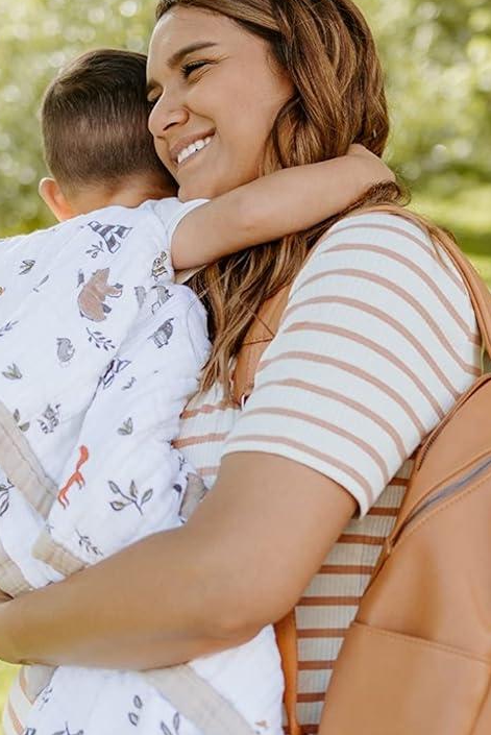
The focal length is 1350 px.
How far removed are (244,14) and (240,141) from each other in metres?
0.15

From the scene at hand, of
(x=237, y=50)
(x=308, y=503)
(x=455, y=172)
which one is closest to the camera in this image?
(x=308, y=503)

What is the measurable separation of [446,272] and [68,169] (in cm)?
82

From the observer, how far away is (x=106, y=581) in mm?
1350

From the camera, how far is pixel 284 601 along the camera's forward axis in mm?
1283

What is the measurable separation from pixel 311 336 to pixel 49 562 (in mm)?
392

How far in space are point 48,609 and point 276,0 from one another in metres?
0.77

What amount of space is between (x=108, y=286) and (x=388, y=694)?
1.85 ft

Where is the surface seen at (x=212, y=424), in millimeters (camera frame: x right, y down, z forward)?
(-36, 63, 1478)

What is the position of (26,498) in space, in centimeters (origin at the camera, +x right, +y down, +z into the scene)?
(-24, 15, 150)

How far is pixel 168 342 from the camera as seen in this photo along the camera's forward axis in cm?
151

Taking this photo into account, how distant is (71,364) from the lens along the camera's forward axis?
4.89ft

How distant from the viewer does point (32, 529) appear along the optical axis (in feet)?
4.92

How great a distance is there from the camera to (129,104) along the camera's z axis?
2.03m

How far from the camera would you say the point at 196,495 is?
144cm

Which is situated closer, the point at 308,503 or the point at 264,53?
the point at 308,503

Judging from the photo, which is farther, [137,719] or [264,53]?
[264,53]

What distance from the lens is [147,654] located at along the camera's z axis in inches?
52.9

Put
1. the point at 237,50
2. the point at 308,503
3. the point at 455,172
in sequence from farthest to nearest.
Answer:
the point at 455,172
the point at 237,50
the point at 308,503

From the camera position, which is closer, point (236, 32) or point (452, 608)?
point (452, 608)

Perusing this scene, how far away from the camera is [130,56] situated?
2.14 metres

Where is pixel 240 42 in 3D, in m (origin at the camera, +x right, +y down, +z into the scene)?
(-0.01, -0.39, 1.63)

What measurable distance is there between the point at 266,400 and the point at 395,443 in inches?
5.5
